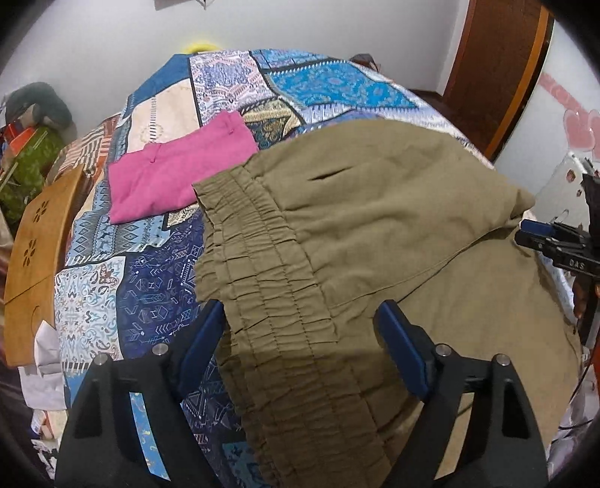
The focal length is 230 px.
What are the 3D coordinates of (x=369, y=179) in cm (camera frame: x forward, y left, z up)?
(17.3, -5.3, 4.9)

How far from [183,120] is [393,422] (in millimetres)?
531

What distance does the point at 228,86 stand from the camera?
1.308ft

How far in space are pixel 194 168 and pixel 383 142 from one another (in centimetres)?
26.1

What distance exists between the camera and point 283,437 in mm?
79

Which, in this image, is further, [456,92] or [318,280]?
[456,92]

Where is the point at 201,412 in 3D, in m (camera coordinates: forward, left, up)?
(0.114, 0.068, -0.115)

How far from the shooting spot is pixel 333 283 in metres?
0.119

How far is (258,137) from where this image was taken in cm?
32.4

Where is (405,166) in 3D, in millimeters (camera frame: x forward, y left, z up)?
(184, -92, 68)

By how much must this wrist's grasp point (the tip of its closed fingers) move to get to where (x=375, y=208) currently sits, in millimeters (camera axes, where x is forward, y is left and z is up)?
(7, -46, 56)

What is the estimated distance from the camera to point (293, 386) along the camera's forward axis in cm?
9.3

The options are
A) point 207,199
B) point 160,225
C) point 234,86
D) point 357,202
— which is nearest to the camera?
point 357,202

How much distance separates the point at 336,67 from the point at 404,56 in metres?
1.562

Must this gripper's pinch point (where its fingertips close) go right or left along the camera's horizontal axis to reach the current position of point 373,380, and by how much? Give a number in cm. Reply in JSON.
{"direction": "right", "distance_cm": 3.5}

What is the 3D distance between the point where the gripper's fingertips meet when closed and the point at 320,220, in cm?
5.1

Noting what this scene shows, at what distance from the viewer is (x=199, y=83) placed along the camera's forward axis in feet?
1.304

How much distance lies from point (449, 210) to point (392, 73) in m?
2.004

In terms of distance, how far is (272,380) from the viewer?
0.311ft

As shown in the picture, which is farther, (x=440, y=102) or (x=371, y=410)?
(x=440, y=102)

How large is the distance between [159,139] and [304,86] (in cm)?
31.3

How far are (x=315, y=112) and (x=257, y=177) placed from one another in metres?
0.189

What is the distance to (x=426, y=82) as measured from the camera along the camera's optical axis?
1580 millimetres

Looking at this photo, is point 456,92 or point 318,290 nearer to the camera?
point 318,290

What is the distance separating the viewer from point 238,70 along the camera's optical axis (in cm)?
42.3

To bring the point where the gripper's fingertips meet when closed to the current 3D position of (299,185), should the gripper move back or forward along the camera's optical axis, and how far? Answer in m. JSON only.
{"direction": "forward", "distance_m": 0.042}

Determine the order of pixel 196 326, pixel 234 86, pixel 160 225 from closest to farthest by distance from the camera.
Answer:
pixel 196 326, pixel 160 225, pixel 234 86
